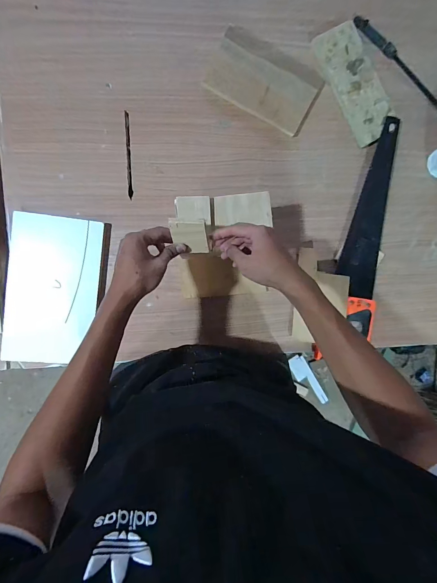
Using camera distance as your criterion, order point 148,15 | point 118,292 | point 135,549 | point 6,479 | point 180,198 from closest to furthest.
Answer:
point 135,549 → point 6,479 → point 118,292 → point 180,198 → point 148,15

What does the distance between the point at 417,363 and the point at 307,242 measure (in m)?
1.235

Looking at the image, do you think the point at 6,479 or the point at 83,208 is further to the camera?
the point at 83,208

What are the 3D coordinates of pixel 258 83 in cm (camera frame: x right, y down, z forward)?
(8.1, -41.8, 60.3)

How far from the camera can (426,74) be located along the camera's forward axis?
0.632m

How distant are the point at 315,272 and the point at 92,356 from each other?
0.469m

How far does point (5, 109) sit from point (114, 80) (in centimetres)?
21.3

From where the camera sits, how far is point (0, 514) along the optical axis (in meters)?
0.282

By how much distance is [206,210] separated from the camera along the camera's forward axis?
49.1cm

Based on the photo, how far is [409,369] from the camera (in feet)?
4.920

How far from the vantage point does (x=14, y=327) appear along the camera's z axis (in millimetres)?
591

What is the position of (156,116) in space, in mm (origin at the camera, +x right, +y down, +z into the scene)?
(-123, -351, 600)

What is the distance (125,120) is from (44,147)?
0.542 ft

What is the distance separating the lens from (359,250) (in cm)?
64.2

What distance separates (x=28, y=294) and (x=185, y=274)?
0.311 meters

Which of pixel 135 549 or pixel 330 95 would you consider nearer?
pixel 135 549

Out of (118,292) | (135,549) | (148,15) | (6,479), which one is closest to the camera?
(135,549)

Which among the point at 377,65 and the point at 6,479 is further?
the point at 377,65

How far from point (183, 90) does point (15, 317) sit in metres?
0.560

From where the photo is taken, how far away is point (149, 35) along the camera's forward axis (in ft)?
1.891

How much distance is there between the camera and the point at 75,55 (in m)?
0.583

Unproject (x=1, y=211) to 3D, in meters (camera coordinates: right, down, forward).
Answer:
(-0.425, -0.157, 0.586)

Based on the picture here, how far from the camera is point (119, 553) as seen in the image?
0.549ft
